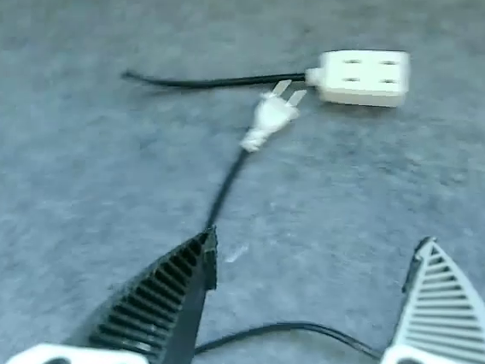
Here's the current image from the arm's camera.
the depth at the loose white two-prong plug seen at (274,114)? 10.0 in.
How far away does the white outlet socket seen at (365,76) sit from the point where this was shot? 9.3 in.
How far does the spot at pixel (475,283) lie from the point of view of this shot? 8.9 in.
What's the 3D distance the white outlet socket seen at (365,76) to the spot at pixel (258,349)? 7.0 in.
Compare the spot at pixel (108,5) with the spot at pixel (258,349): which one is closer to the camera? The spot at pixel (258,349).
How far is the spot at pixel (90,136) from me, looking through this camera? 11.2 in.
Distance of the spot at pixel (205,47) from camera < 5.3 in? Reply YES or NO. NO.
